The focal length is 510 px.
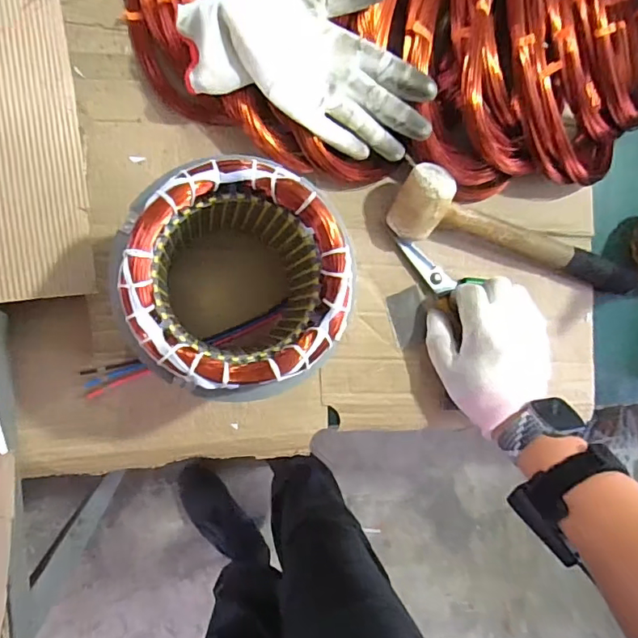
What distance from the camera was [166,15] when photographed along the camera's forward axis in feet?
1.376

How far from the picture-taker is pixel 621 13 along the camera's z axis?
536 millimetres

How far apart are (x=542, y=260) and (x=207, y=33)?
0.364 metres

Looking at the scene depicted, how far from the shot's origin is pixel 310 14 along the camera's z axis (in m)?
0.405

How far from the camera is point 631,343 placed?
0.555m

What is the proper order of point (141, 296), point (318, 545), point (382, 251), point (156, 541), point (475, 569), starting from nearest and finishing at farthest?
point (141, 296) < point (382, 251) < point (318, 545) < point (156, 541) < point (475, 569)

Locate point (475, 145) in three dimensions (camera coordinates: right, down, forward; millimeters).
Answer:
(135, -149, 445)

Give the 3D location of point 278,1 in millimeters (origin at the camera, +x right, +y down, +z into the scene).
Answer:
(-32, -249, 394)

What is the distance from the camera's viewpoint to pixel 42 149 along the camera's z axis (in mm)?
394

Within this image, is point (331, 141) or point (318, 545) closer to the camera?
point (331, 141)

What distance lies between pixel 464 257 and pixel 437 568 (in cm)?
112.3

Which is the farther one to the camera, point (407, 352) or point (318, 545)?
point (318, 545)

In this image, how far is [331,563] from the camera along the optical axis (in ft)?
2.464

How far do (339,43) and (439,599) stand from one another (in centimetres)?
137.5

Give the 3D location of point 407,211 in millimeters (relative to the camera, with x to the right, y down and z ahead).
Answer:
(77, -95, 455)

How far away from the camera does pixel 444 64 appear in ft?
1.576

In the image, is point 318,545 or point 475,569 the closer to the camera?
point 318,545

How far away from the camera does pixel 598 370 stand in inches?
21.64

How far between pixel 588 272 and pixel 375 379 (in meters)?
0.233

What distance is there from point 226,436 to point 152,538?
0.930 meters

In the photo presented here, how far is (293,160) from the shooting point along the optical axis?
451mm

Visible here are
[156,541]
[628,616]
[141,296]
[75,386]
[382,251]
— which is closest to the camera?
[141,296]

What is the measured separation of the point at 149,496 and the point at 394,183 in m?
1.041
